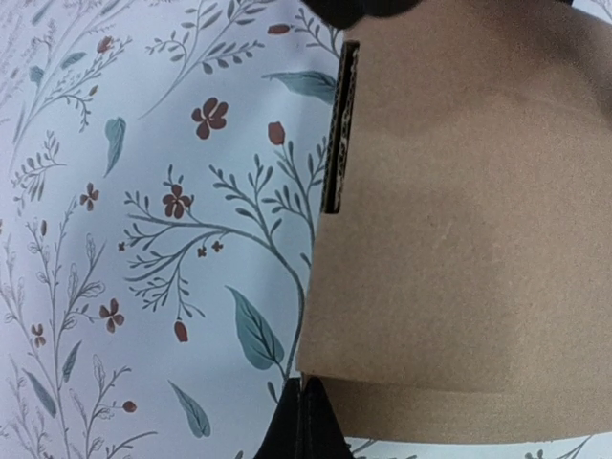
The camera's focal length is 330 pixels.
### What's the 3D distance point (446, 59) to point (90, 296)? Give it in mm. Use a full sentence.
Measured in 3D, the distance from point (446, 59) to point (90, 296) is 166 mm.

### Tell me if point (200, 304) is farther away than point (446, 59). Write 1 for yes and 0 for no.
1

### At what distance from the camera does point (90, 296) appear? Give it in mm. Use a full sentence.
In this image, the depth of point (90, 296) is roughly 123 mm.

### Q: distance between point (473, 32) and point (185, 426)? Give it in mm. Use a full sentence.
The estimated distance from point (185, 426) to point (473, 32) is 179 mm.

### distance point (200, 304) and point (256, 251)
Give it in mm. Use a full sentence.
The direct distance between point (200, 304) and point (256, 251) works out to 30 mm.

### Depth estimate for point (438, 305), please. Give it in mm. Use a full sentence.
The camera depth at point (438, 305) is 74 mm.

